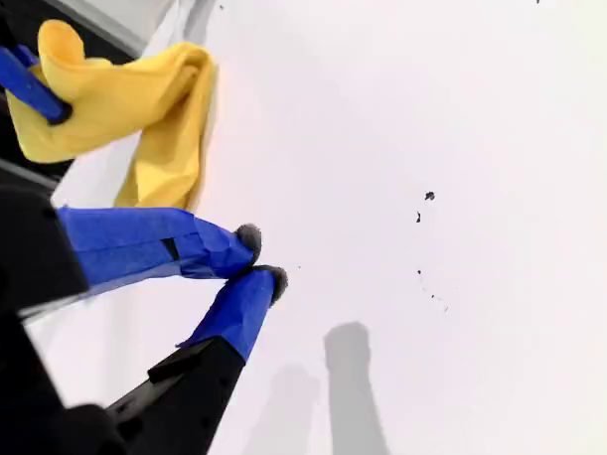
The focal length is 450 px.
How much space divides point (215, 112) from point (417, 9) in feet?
0.604

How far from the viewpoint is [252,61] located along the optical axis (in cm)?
30.9

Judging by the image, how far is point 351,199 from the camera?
0.180 meters

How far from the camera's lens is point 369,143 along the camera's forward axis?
18.3 cm

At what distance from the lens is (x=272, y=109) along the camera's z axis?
0.262 metres

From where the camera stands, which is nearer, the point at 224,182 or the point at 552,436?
the point at 552,436

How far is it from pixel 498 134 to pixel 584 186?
32mm

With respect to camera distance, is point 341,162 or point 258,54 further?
point 258,54

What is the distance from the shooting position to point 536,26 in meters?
0.140

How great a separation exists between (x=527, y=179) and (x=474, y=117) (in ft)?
0.102

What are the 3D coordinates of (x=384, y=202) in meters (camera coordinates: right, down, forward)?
(0.030, -0.009, 0.166)

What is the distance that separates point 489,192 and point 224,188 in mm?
177

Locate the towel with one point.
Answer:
(133, 102)

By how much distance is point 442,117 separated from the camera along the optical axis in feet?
0.515

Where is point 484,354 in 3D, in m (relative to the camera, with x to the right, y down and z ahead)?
(0.048, 0.034, 0.120)

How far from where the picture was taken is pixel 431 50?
172mm

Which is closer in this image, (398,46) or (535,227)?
(535,227)

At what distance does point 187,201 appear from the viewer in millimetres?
314
